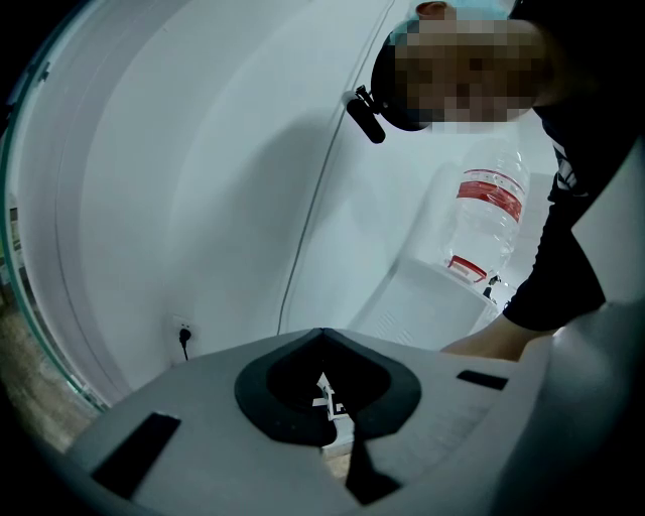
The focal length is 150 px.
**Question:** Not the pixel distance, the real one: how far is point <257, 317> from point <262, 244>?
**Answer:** 8.4 inches

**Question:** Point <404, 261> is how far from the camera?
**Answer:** 16.6 inches

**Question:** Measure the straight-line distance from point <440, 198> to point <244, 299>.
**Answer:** 26.2 inches

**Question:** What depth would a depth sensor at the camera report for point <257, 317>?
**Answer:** 15.2 inches

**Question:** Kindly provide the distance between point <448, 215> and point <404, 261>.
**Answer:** 10.2 inches

